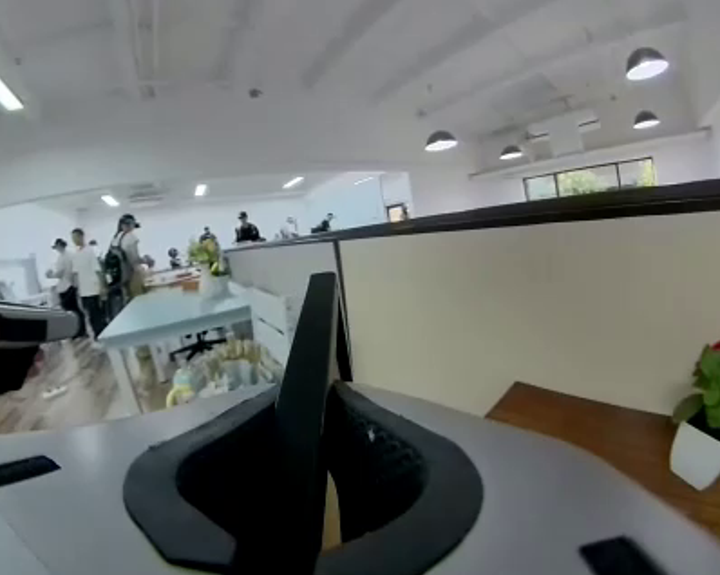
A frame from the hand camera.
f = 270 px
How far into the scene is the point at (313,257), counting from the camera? 0.90 m
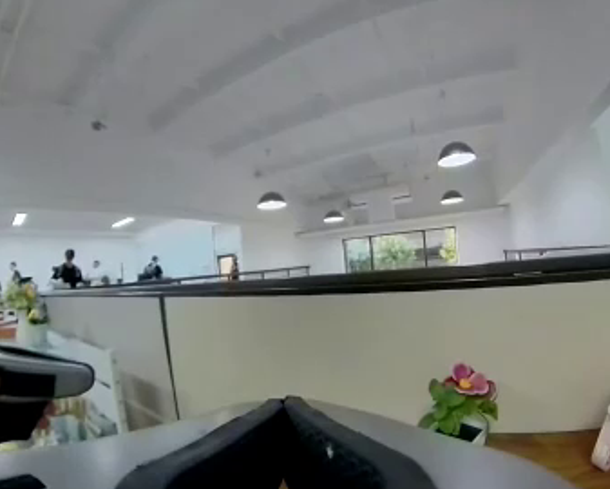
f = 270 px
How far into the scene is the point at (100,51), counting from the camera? 2.19 m
